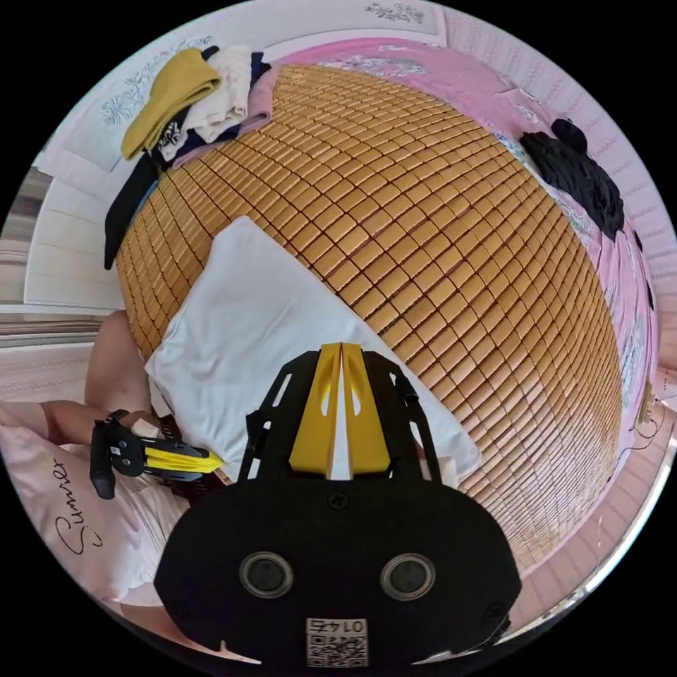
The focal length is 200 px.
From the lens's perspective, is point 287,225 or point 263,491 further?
point 287,225

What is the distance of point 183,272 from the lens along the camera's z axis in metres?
0.248

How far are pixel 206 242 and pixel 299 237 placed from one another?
0.153 m

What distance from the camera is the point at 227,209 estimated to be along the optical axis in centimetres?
23.8

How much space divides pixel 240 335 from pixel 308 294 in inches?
3.87

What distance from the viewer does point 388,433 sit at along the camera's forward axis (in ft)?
0.219

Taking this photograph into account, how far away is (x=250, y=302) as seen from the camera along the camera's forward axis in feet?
0.732

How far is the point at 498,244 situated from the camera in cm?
19.5

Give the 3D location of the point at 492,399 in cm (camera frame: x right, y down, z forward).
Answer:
(19.8, 6.9, 19.8)

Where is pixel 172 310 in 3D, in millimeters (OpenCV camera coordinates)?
(-261, -54, 251)

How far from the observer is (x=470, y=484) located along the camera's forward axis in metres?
0.197

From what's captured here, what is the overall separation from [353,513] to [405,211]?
282 millimetres

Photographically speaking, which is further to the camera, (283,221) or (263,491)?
(283,221)

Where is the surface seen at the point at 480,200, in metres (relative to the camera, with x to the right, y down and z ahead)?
(0.211, -0.208, 0.195)

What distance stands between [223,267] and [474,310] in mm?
318

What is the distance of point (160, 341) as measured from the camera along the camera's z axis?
10.19 inches

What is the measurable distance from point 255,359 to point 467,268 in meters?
0.283

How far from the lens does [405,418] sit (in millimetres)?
72

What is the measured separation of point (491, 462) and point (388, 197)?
385 mm

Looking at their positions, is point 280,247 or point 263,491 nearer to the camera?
point 263,491

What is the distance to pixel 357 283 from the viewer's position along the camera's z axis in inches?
8.47
